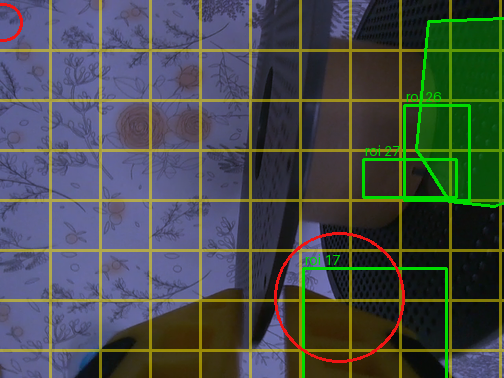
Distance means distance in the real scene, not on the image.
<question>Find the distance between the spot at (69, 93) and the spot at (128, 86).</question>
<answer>~46 mm.</answer>
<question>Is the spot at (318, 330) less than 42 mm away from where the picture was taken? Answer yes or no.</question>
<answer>No.</answer>
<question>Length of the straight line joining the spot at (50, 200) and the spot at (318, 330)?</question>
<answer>~243 mm.</answer>
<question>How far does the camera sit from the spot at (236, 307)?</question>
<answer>~78 mm.</answer>
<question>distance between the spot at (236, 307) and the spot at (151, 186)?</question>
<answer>~187 mm.</answer>
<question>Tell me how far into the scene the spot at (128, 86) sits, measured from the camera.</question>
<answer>~244 mm.</answer>
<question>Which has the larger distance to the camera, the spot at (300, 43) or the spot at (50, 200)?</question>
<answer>The spot at (50, 200).</answer>
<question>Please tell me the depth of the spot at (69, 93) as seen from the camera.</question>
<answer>~240 mm.</answer>
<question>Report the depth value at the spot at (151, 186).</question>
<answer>~245 mm.</answer>
